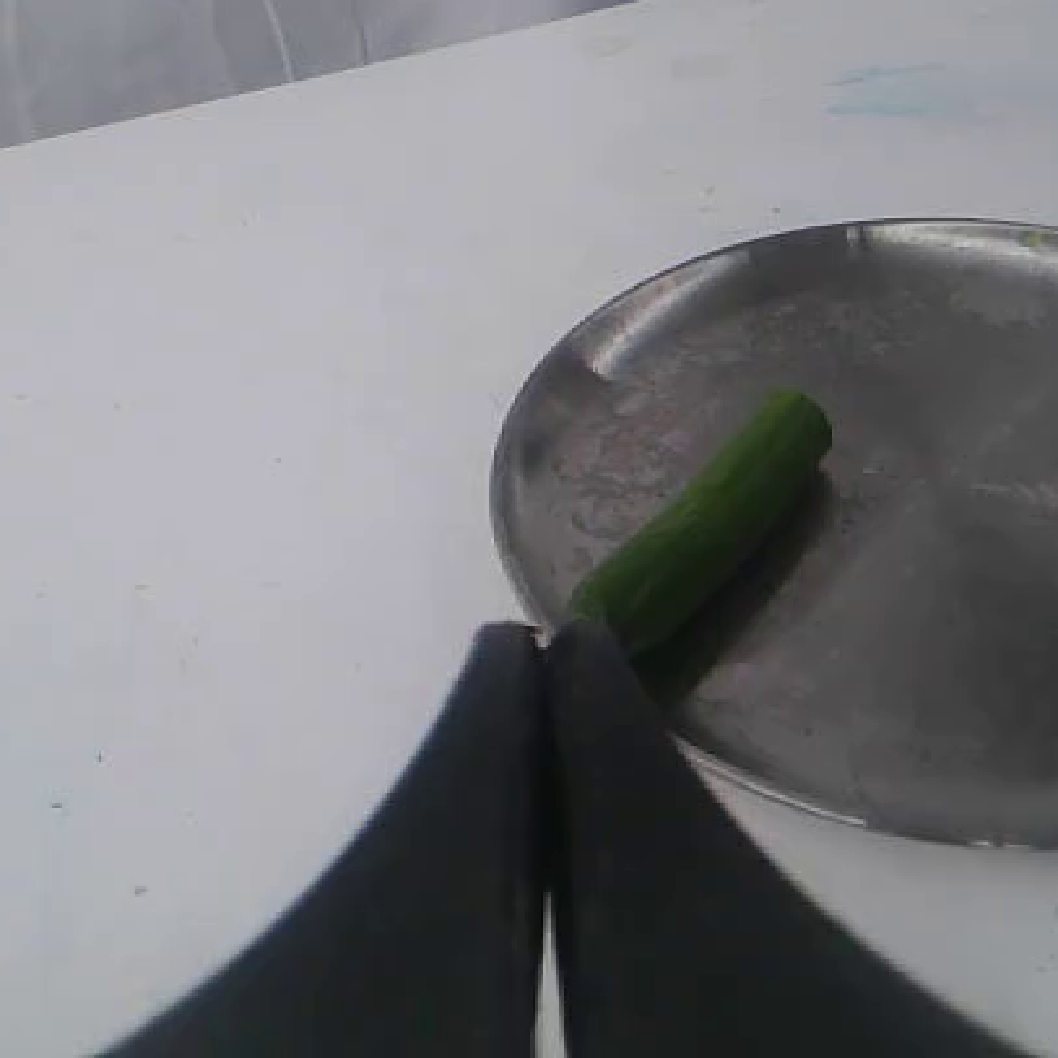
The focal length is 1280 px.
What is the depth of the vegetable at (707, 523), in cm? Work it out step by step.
Real size ≈ 2.5 cm
Edges: (680, 495), (745, 562)
Size in the image = √((745 - 680)² + (562 - 495)²) = 93 px
Distance = focal length · real size / size in the image = 1280 · 2.5 / 93 = 34.4 cm
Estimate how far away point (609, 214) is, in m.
0.539
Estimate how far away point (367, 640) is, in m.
0.349
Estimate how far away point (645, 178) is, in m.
0.562
